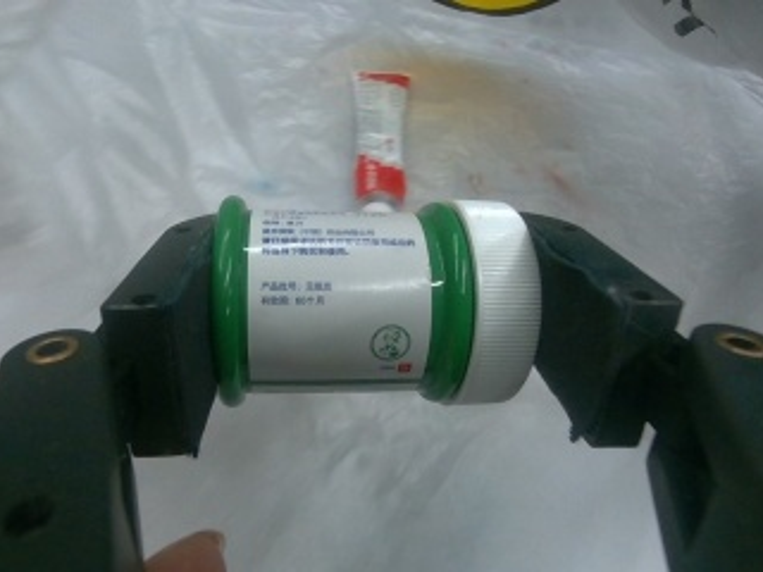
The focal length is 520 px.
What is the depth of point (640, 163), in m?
0.28
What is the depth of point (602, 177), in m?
0.27
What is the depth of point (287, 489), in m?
0.17
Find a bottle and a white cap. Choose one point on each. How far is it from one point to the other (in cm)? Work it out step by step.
Bottle: pixel (337, 301), depth ≈ 8.8 cm
White cap: pixel (499, 301), depth ≈ 9.2 cm
Offset in the image plane ≈ 2.9 cm
Depth offset = 9.2 - 8.8 = 0.4 cm
Straight-line distance = sqrt(offset in the image plane^2 + depth offset^2) = sqrt(2.9^2 + 0.4^2) = 2.9 cm
